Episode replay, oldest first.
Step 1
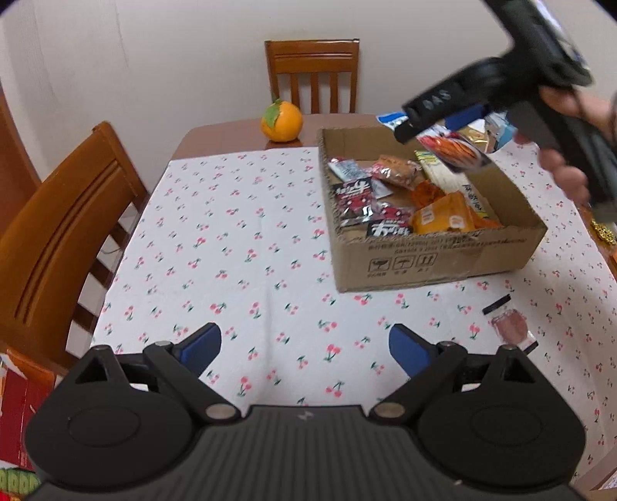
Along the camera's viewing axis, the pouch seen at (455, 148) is 23.0 centimetres out.
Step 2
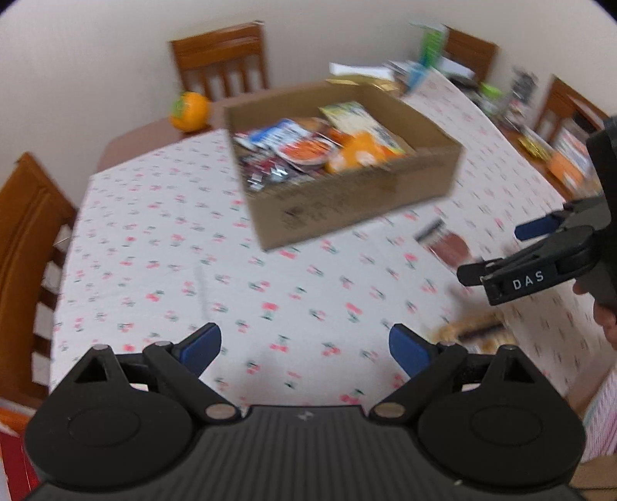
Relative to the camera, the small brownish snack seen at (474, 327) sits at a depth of 21.3 centimetres.
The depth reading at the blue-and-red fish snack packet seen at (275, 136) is 35.8 centimetres.
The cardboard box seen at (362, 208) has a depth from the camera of 29.8 centimetres.
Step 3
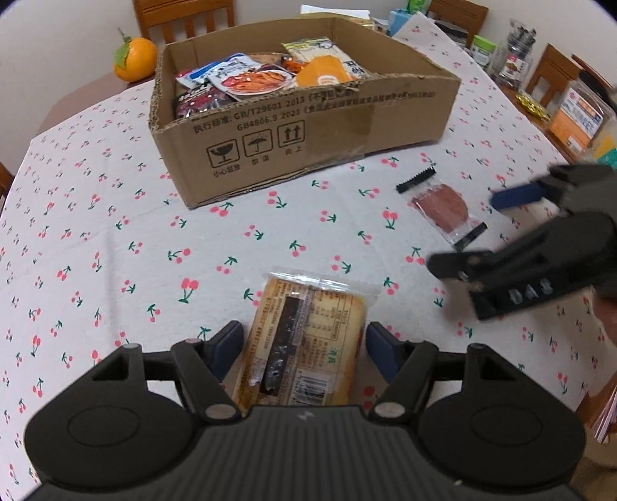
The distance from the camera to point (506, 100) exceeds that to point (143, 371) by 26.7 centimetres.
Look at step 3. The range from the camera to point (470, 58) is 35.4 centimetres.
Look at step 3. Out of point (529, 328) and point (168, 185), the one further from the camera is point (168, 185).
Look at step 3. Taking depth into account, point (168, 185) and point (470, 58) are 52.5 centimetres apart.
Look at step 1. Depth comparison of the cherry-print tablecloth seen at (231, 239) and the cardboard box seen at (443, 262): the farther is the cherry-print tablecloth.
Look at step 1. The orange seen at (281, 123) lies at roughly 48.1 centimetres from the camera.
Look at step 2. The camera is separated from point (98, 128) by 97.9 centimetres.
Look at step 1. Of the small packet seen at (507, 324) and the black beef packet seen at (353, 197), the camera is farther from the black beef packet.
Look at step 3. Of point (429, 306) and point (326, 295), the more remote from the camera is point (429, 306).
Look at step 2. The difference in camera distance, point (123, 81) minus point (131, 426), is 83.3 centimetres.
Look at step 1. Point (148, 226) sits 37.6 centimetres from the camera.
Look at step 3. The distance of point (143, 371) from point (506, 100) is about 56.4 centimetres.
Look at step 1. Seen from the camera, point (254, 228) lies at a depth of 36.4 centimetres.
